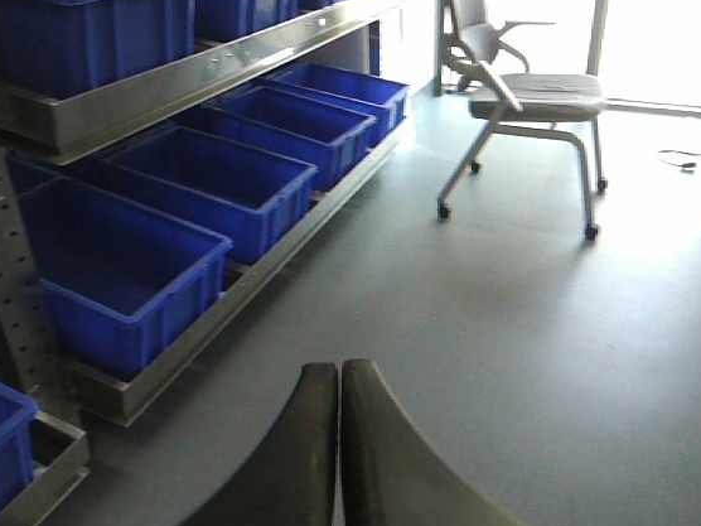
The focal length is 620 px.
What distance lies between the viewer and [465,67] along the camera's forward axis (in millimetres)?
2130

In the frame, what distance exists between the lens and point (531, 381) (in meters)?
1.55

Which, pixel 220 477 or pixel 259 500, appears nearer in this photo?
pixel 259 500

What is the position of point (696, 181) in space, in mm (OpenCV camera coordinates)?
(1375, -328, 2544)

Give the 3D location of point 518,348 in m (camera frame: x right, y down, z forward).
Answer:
(0.441, 0.225, 1.666)

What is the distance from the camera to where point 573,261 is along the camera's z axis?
2044 mm

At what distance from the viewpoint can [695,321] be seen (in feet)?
5.74

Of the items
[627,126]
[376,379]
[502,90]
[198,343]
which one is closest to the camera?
[376,379]

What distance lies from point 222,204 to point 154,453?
600mm

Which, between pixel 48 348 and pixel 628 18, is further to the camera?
pixel 628 18

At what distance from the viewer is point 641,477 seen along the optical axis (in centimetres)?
129.1

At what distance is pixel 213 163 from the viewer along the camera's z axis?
1.92 m

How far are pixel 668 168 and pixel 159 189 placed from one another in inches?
83.33

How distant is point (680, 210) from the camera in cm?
232.8

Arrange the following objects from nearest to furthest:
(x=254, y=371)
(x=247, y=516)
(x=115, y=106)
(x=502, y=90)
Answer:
1. (x=247, y=516)
2. (x=115, y=106)
3. (x=254, y=371)
4. (x=502, y=90)

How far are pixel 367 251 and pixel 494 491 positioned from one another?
1.03 meters

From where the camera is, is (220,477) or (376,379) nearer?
(376,379)

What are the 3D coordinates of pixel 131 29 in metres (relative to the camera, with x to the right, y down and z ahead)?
(-0.371, -0.397, 1.054)

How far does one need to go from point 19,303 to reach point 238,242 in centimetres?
64.3

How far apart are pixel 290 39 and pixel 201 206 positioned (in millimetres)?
487

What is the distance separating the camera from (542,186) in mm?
2553

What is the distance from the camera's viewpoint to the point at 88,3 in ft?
3.10

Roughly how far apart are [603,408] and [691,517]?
0.31 meters
